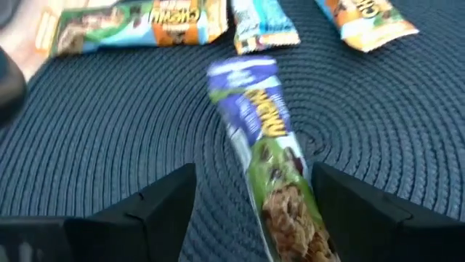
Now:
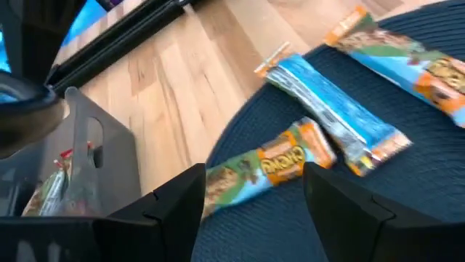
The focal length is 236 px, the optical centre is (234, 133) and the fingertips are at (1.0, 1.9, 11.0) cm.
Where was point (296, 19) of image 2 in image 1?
out of view
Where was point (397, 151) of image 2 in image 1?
[282, 43]
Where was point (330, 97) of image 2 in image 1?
out of view
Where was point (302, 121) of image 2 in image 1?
out of view
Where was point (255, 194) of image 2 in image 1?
[135, 42]
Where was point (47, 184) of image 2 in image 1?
out of view
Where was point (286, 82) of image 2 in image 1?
out of view
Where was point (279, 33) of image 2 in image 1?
out of view
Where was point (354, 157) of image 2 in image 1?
[243, 34]
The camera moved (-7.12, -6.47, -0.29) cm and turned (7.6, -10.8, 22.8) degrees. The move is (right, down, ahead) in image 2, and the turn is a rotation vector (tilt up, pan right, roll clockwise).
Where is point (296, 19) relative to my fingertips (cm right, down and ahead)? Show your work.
In image 1: out of view, so can't triangulate
Depth ~ 26.1 cm
Right of the camera ~ 7.0 cm
Down from the camera ~ -12.7 cm
From the fingertips = (right, down, depth) - fingertips = (7.0, -12.7, 26.1) - (1.0, 1.9, 11.0) = (6.0, -14.6, 15.1) cm
Is that point where the fingertips would close? no
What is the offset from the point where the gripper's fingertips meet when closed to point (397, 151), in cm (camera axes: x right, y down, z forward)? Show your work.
In image 1: (282, 43)
Lens distortion: small
With the camera's turn undone = (282, 43) rotated by (-7.6, 10.8, -22.8) degrees = (293, 54)
Shift in x = 293 - 397 = -104 px
Pixels from centre = 293 - 234 = 59 px
Depth = (focal length * move right - pixels from centre * move ahead) / shift = (236 * (-7.12) - 59 * (-0.29)) / (-104) = (-1680.32 - (-17.11)) / (-104) = -1663.21 / (-104) = 16.0 cm
Right of the camera ~ 11.2 cm
Down from the camera ~ 1.2 cm
From the fingertips = (right, down, depth) - fingertips = (11.2, 1.2, 16.0) - (1.0, 1.9, 11.0) = (10.2, -0.7, 5.0) cm
Is that point where the fingertips would close? no
